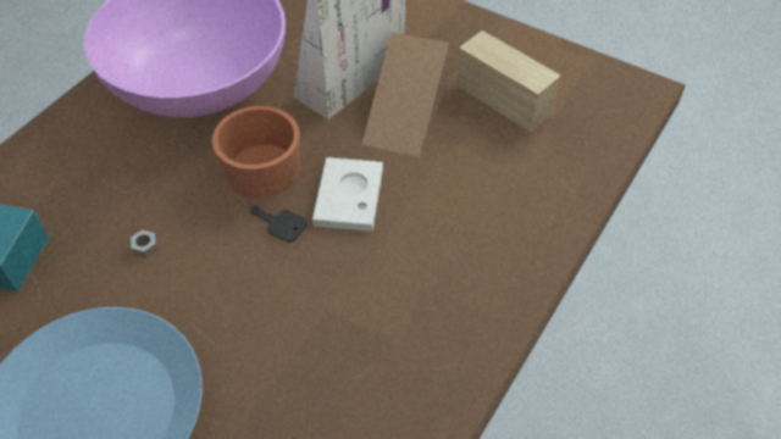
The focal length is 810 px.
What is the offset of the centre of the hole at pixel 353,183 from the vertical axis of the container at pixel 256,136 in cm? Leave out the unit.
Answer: 8.6
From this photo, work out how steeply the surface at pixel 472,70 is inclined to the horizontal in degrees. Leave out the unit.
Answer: 90
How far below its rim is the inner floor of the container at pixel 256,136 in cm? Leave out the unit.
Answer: 4.2
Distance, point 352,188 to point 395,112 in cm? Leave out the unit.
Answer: 9.0
